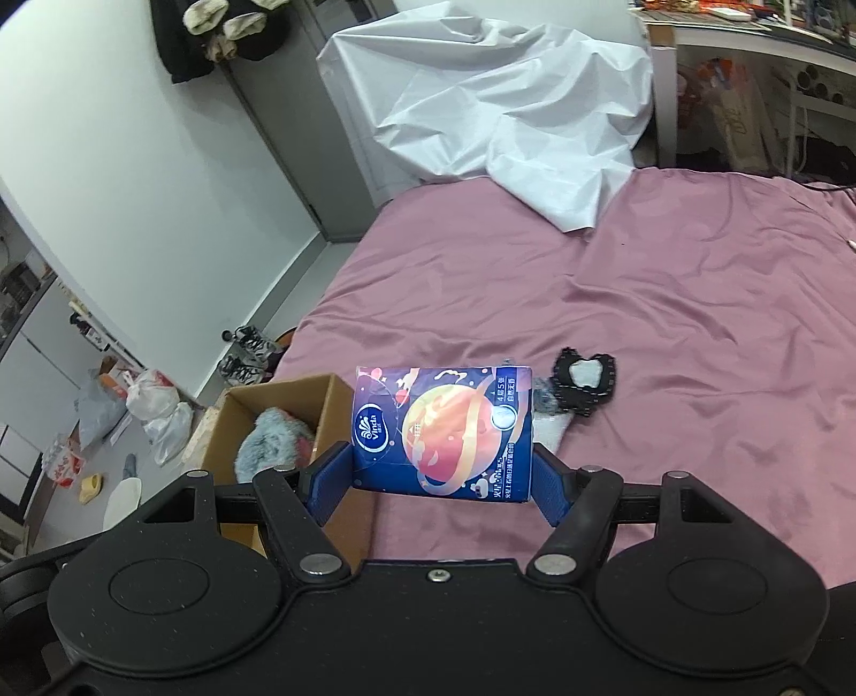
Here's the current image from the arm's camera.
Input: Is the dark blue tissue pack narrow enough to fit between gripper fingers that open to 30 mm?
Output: No
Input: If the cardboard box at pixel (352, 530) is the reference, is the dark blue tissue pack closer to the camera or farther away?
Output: Closer
